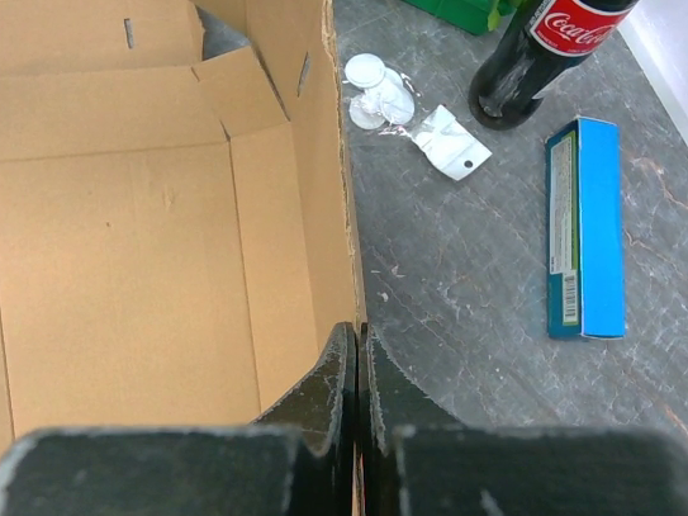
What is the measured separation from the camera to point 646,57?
1.654 feet

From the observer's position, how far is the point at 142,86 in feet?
1.22

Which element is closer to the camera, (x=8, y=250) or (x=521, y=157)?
(x=8, y=250)

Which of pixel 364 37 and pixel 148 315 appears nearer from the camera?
pixel 148 315

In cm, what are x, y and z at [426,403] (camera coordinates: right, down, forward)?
(1.5, 2.6, 8.7)

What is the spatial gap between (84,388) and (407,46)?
0.41 m

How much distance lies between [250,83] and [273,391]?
227 millimetres

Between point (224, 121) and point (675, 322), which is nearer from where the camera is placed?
point (224, 121)

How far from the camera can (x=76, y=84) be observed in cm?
37.0

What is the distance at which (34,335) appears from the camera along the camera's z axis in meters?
0.37

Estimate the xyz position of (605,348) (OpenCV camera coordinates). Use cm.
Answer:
(23.8, 8.2, 43.7)

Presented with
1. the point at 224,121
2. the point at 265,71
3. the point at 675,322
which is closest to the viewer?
the point at 265,71

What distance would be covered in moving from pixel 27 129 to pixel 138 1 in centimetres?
16.3

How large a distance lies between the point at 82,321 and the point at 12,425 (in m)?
0.09

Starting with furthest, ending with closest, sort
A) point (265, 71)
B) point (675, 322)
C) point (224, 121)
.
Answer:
1. point (675, 322)
2. point (224, 121)
3. point (265, 71)

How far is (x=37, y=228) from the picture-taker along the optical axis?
1.237 ft

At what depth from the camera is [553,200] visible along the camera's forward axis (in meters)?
0.45

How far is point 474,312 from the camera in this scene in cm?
43.2

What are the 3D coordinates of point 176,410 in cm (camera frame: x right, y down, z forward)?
(-12.4, 11.3, 36.7)

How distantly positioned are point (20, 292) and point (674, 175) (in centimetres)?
58.7

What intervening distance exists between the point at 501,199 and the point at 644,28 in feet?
0.84

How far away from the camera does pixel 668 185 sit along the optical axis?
47.5 centimetres

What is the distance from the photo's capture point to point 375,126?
45.5 cm
